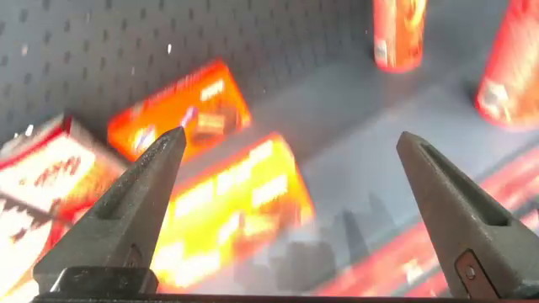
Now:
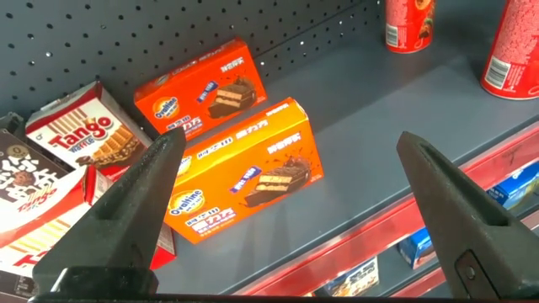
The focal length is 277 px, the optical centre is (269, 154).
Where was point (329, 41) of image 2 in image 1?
[315, 56]
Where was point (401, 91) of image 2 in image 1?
[392, 112]
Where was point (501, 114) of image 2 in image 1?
[497, 140]
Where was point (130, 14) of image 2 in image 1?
[98, 43]
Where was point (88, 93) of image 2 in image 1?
[55, 128]
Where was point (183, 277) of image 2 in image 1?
out of view
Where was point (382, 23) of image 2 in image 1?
[371, 37]
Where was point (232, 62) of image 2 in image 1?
[213, 84]
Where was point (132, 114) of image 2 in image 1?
[106, 147]
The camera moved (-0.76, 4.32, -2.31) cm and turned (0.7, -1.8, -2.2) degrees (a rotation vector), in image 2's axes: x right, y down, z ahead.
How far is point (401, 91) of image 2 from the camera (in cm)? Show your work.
Match in image 1: (392, 112)
Lens distortion: small
Without the rotation = (392, 112) rotated by (-0.7, 1.8, 2.2) degrees = (404, 120)
Parallax in y = 120 - 91 = 29 px
Pixels from centre = 120 - 154 = -34 px
Depth = (focal length * move down - pixels from centre * move ahead) / parallax = (277 * 4.32 - (-34) * (-2.31)) / 29 = (1196.64 - 78.54) / 29 = 1118.1 / 29 = 38.6 cm
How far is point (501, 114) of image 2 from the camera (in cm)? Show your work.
Match in image 1: (497, 140)
Lens distortion: small
Without the rotation = (497, 140) rotated by (-0.7, 1.8, 2.2) degrees = (512, 152)
Parallax in y = 152 - 114 = 38 px
Pixels from centre = 152 - 154 = -2 px
Depth = (focal length * move down - pixels from centre * move ahead) / parallax = (277 * 4.32 - (-2) * (-2.31)) / 38 = (1196.64 - 4.62) / 38 = 1192.02 / 38 = 31.4 cm
